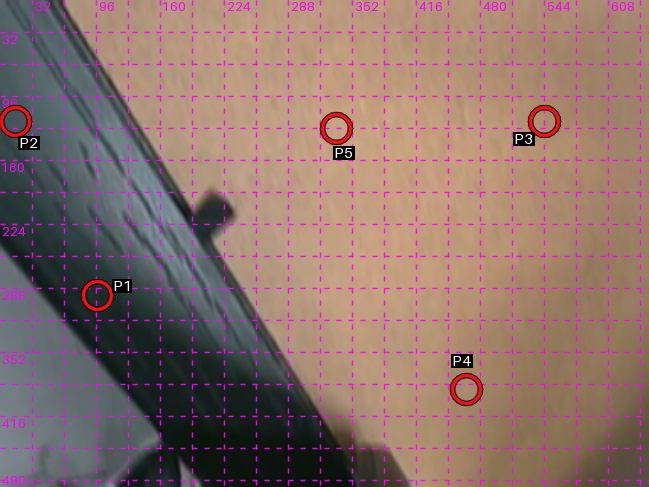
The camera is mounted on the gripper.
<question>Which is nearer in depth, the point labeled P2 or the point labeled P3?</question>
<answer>the point labeled P2</answer>
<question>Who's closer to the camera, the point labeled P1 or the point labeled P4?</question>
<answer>the point labeled P1</answer>
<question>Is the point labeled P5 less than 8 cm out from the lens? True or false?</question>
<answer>false</answer>
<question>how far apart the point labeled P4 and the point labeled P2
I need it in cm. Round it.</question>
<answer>9 cm</answer>
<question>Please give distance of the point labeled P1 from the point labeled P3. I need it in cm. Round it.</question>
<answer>7 cm</answer>
